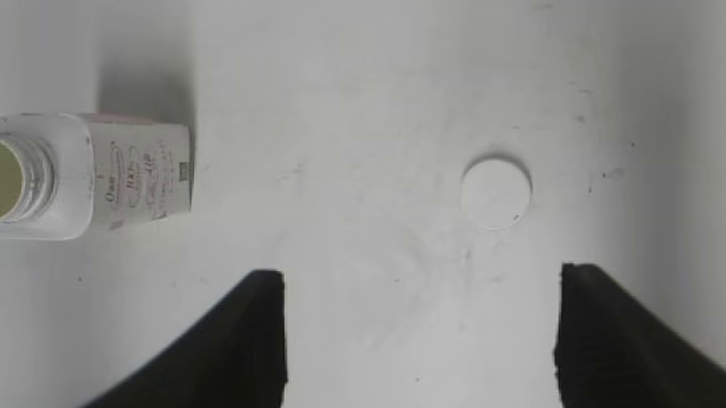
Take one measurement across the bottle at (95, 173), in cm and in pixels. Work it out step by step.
Real size ~ 5.1 cm
Edge pixels: (95, 116), (95, 226)
Apparent size = 226 - 116 = 110 px
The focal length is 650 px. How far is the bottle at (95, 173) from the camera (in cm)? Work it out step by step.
Depth = focal length * real size / apparent size = 650 * 5.1 / 110 = 30.1 cm
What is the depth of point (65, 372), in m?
0.407
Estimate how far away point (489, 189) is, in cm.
35.1
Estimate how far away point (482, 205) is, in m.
0.352
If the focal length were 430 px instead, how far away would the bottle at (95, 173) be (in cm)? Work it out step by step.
Depth = focal length * real size / apparent size = 430 * 5.1 / 110 = 19.9 cm
